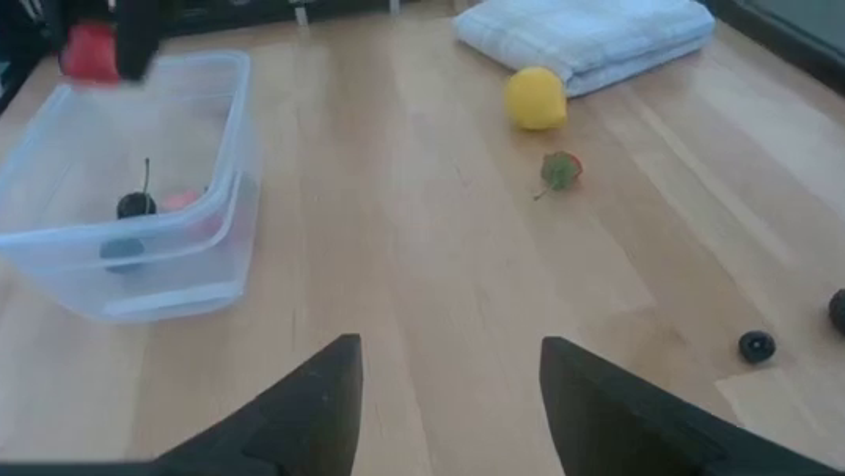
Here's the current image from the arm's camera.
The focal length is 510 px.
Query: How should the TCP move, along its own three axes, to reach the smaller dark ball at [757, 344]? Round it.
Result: right by 15 centimetres, down by 6 centimetres, forward by 12 centimetres
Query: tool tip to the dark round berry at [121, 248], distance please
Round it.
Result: 19 centimetres
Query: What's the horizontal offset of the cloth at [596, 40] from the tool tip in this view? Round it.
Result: right by 13 centimetres
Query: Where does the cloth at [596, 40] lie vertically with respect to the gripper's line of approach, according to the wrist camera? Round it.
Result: up by 9 centimetres
